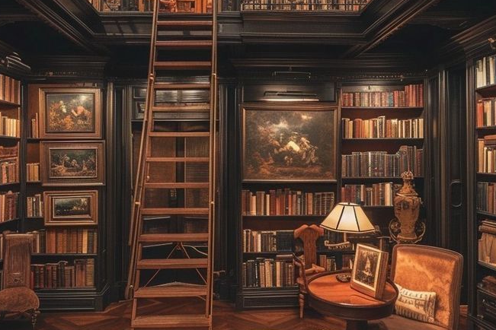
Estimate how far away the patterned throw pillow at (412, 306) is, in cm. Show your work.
Edges: (395, 301), (435, 309)
Physical span ≈ 27.8 cm
Apparent span = √((435 - 395)² + (309 - 301)²) = 41 px
Focal length ≈ 420 px
Distance = focal length × physical span / apparent span = 420 × 27.8 / 41 = 284.8 cm
